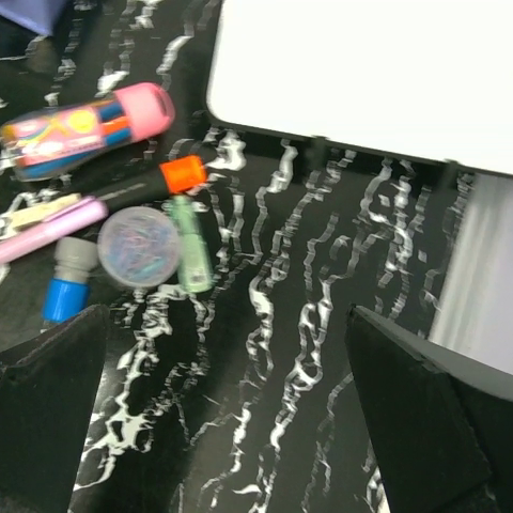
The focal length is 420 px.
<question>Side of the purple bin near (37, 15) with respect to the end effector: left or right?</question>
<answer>left</answer>
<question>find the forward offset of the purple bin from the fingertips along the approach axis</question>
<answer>313 mm</answer>
